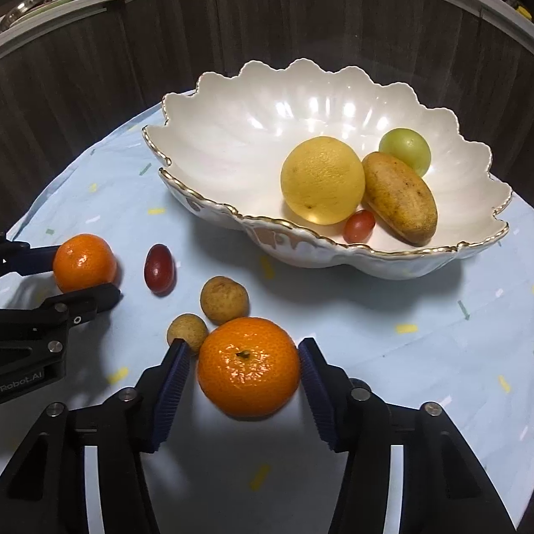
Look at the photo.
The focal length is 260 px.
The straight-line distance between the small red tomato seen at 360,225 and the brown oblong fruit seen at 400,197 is 0.04 m.
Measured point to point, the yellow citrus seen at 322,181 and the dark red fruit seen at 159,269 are 0.11 m apart.
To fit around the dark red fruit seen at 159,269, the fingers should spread 0.02 m.
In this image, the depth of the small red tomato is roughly 0.15 m.
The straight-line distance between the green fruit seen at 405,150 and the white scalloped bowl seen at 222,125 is 0.16 m.
